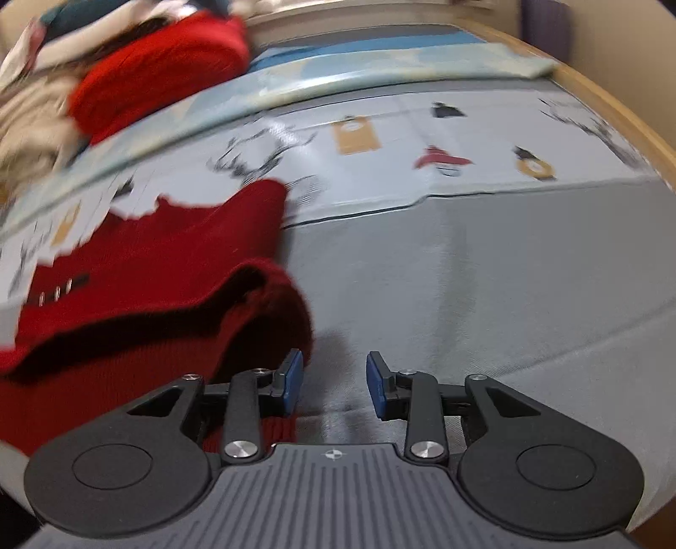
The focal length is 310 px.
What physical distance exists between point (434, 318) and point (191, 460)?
23.1 cm

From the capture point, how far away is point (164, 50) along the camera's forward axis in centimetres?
57.8

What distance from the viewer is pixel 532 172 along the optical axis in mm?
346

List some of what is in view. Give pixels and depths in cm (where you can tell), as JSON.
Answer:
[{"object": "garment", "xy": [148, 296]}, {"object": "bright red cushion", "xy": [161, 68], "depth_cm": 62.0}]

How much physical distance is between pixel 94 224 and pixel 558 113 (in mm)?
912

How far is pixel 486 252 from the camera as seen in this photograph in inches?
11.20

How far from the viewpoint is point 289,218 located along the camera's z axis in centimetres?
35.6

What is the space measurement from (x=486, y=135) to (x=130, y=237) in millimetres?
538

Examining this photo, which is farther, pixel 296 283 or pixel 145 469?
pixel 296 283

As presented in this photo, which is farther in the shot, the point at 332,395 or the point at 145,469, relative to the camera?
the point at 332,395

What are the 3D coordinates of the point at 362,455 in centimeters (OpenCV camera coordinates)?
(0.5, 3.5, 5.8)

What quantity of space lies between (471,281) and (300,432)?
7.63 inches

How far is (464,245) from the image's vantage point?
0.964 ft

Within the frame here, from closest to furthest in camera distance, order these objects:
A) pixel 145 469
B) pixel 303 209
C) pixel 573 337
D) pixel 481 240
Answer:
pixel 145 469 → pixel 573 337 → pixel 481 240 → pixel 303 209

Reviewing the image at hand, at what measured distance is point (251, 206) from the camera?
0.311 metres

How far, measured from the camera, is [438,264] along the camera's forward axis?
0.285m

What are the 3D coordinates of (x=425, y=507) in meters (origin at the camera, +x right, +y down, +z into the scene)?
(0.015, 0.038, 0.042)

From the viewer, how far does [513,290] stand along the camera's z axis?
0.256 meters
